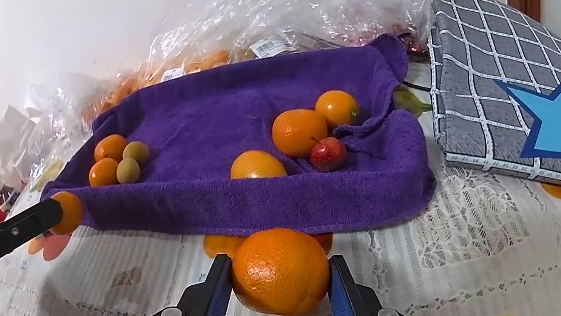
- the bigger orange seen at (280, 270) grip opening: 1.5 inches
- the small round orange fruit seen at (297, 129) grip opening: 1.6 inches
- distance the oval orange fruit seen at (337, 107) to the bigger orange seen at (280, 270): 5.7 inches
